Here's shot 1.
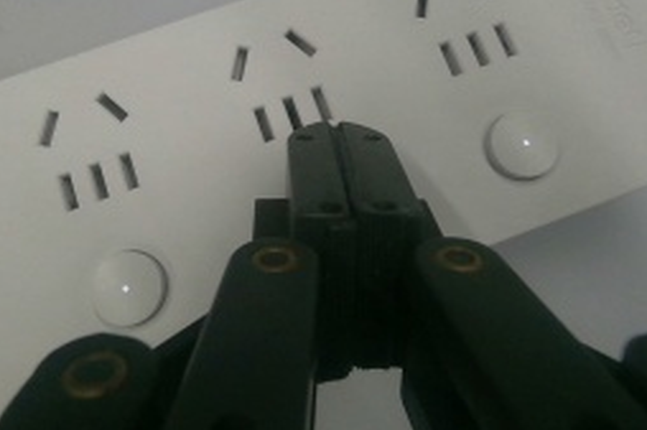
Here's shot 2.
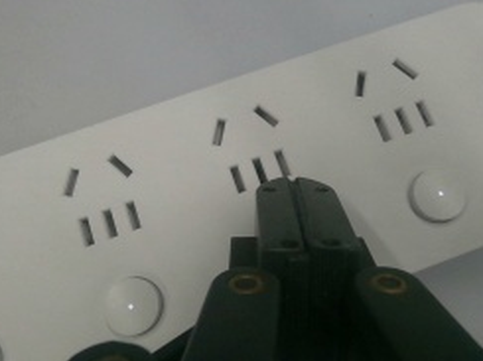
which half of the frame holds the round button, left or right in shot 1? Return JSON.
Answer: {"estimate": "left"}
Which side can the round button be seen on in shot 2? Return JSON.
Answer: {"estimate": "left"}
